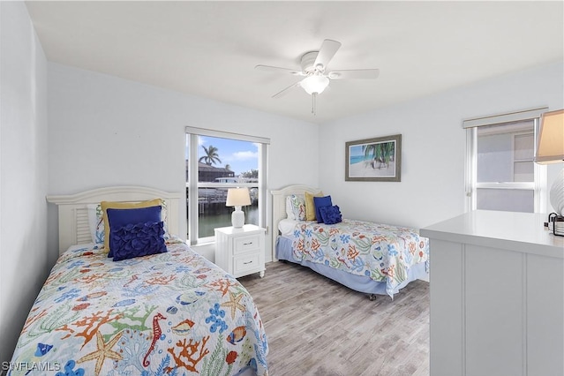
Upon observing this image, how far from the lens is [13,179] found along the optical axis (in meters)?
1.33

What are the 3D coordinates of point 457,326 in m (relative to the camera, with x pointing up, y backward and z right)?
(-0.49, -0.86, 0.62)

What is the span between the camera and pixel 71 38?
187 centimetres

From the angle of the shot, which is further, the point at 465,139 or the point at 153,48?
the point at 465,139

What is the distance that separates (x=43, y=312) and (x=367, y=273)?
8.38 ft

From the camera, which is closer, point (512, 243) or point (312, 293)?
point (512, 243)

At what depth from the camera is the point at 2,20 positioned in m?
1.19

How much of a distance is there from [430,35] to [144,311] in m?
2.55

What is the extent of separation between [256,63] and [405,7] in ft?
4.07

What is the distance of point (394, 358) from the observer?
177cm

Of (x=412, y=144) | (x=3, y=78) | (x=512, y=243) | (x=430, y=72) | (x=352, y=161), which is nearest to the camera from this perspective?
(x=512, y=243)

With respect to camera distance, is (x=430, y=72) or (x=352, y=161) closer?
(x=430, y=72)

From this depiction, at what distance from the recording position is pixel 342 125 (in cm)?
420

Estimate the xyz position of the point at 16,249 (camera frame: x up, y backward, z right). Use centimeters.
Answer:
(-35, -136, -149)

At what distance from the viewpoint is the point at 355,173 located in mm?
4026

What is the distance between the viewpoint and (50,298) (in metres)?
1.28

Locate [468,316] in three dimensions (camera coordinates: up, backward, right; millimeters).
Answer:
(-442, -836, 640)

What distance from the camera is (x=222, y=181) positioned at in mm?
3479

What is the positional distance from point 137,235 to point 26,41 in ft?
4.80

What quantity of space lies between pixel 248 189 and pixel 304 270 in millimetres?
1426

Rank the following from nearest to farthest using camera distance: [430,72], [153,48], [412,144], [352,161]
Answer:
[153,48] < [430,72] < [412,144] < [352,161]

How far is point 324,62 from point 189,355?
6.63 feet

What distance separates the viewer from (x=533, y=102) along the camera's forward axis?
7.94ft
